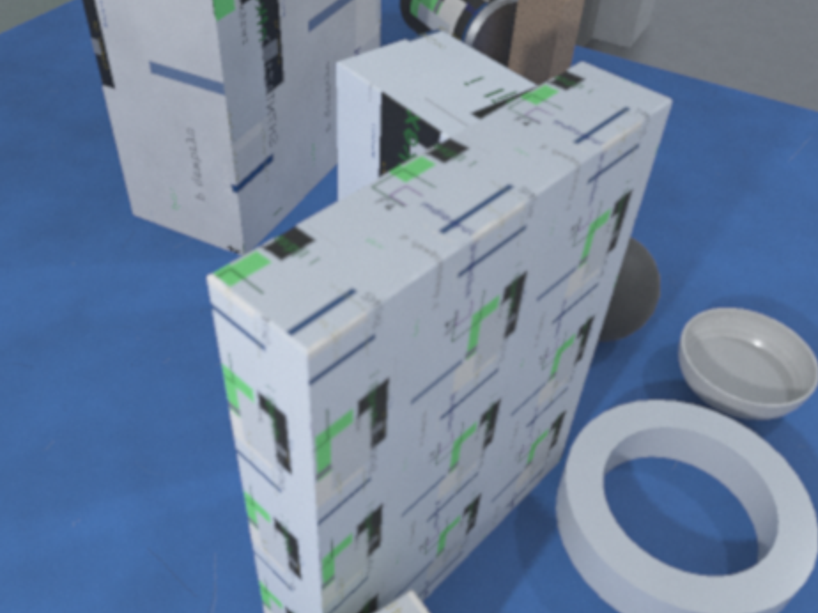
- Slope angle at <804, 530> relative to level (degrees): 0
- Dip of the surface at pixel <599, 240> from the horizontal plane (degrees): 90
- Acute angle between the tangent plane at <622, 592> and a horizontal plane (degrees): 90
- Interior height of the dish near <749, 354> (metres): 0.017
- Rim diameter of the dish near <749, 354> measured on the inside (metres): 0.067
